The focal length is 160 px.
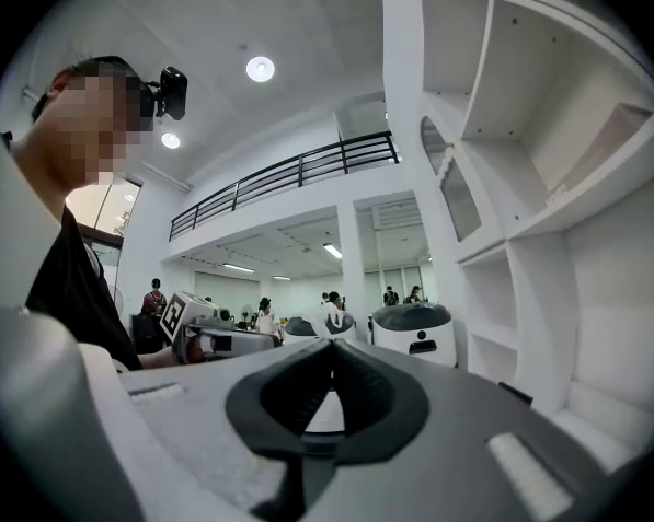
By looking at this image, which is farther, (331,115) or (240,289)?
(240,289)

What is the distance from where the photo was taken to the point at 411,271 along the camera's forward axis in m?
5.747

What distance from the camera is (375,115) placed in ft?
10.088

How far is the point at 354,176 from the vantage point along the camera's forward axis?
2096 mm

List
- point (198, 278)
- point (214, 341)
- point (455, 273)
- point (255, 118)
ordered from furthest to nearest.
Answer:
point (198, 278) > point (255, 118) > point (455, 273) > point (214, 341)

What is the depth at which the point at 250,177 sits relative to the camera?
3082 mm

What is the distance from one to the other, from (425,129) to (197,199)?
5.575 m

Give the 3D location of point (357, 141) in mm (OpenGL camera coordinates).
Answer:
(511, 2027, -2407)

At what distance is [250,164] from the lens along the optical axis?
11.380ft

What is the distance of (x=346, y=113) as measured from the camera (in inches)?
119.08

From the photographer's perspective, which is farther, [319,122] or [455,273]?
[319,122]

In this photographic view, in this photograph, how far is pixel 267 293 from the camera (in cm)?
676.0

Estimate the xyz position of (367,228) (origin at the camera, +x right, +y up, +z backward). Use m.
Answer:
(0.813, 0.661, -3.220)

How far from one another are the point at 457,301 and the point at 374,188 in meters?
1.601

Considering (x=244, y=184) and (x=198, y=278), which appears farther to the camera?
(x=198, y=278)

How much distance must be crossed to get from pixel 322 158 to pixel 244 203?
1753 millimetres

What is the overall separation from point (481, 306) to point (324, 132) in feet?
12.753

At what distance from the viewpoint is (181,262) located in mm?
4299

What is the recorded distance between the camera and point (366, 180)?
2.020m

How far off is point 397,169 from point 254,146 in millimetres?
3820

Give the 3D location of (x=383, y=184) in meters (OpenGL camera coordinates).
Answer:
(0.727, 0.984, -1.933)

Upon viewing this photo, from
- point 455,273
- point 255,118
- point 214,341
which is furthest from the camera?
point 255,118

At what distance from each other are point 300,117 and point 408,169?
3.024m
